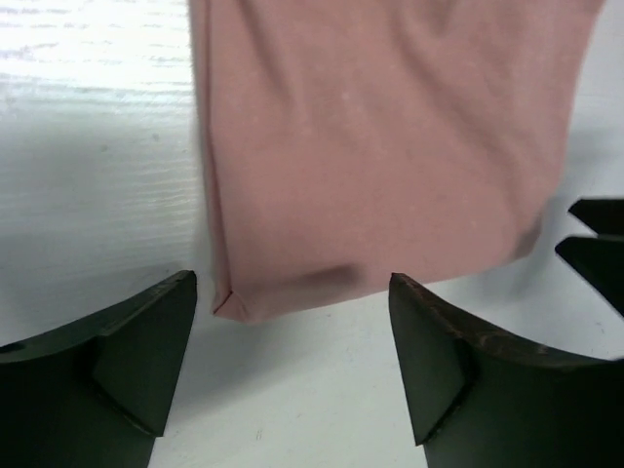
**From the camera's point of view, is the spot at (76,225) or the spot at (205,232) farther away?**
the spot at (205,232)

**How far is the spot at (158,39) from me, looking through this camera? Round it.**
14 centimetres

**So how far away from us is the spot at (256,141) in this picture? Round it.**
17 centimetres

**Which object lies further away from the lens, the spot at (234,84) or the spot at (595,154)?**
the spot at (595,154)

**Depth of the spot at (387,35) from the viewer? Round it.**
18 centimetres

